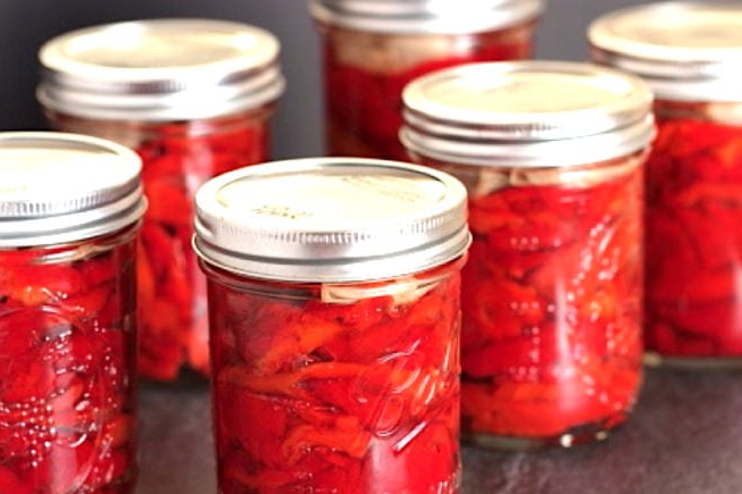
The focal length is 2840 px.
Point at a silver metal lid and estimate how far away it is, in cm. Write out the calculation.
Location: (331, 219)
Opposite edges: (197, 222), (465, 217)
Size in the image = √((465 - 197)² + (222 - 217)²) = 268 px
True size ≈ 8.5 cm
Depth = focal length · true size / size in the image = 2840 · 8.5 / 268 = 90.1 cm
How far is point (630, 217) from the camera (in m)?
1.029
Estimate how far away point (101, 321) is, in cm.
94.4
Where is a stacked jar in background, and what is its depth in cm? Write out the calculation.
Location: (543, 242)
Opposite edges: (526, 61), (560, 443)
Size in the image = √((560 - 526)² + (443 - 61)²) = 384 px
True size ≈ 13.7 cm
Depth = focal length · true size / size in the image = 2840 · 13.7 / 384 = 101.3 cm
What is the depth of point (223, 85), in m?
1.060
